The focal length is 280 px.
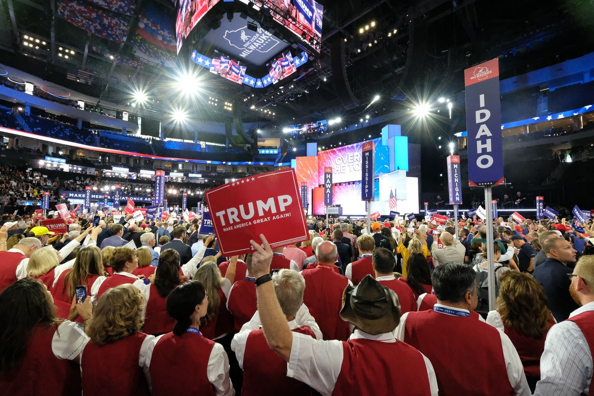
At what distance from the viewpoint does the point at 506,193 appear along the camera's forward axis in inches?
878

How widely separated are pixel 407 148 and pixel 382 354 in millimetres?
22812

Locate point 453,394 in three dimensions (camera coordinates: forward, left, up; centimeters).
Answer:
(158, -89, -112)

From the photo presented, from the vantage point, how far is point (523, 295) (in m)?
2.02

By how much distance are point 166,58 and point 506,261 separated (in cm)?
2148

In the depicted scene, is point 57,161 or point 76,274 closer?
point 76,274

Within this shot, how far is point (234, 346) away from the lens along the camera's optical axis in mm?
1818

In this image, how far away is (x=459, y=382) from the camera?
5.16 ft

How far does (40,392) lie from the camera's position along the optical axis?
1664 mm

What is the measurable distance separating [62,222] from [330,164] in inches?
969

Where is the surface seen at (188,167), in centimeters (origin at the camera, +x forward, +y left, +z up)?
(4441, 1744, 489)

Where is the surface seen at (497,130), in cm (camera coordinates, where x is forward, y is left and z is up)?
(335, -243, 81)

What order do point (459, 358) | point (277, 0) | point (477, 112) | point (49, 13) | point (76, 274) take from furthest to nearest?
1. point (49, 13)
2. point (277, 0)
3. point (477, 112)
4. point (76, 274)
5. point (459, 358)

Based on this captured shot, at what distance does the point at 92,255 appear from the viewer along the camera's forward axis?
3039mm

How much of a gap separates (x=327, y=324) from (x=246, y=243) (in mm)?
1737

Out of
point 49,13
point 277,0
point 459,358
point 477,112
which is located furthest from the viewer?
point 49,13

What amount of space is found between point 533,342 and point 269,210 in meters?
2.10

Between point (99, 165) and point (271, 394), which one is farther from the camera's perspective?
point (99, 165)

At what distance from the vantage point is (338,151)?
27.7 metres

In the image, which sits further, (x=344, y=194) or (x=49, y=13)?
(x=344, y=194)

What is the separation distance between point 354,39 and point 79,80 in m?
23.0

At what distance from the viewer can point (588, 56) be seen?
17.3 metres

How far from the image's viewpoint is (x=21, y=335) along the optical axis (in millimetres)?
1598
